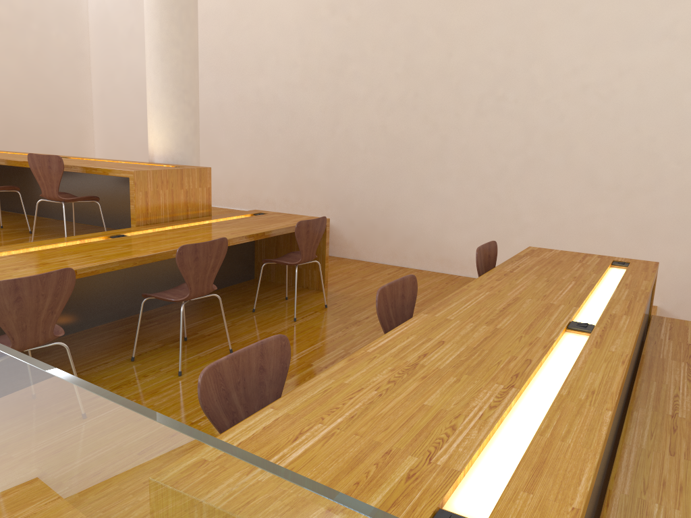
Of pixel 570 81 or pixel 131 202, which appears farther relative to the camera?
pixel 570 81

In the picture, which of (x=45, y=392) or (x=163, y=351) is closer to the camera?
(x=45, y=392)

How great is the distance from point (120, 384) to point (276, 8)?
15.0ft

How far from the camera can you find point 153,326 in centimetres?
392

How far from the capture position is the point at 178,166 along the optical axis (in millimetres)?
4660

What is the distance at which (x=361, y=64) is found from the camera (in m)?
5.84

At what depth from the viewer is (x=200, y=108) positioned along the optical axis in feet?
22.8

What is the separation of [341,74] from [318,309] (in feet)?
8.83

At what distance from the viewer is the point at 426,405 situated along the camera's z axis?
1546mm

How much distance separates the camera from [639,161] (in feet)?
15.7

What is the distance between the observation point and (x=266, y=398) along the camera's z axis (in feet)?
5.65

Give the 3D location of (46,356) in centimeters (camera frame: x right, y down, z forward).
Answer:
(-168, 55, 335)

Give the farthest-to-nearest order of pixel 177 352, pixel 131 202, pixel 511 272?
1. pixel 131 202
2. pixel 177 352
3. pixel 511 272

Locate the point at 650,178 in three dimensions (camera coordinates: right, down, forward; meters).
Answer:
(2.42, -0.64, 4.75)

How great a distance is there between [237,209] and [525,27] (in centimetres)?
360

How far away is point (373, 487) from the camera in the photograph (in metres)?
1.18

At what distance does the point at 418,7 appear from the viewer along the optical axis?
5.46 metres

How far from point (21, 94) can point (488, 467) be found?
7415 mm

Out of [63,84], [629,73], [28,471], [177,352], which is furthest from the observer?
[63,84]

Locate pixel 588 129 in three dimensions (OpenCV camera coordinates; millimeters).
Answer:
(1999, -1067, 4917)

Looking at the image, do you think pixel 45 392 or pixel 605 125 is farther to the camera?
pixel 605 125

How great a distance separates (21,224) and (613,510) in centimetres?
532

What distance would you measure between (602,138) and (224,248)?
3.30 meters
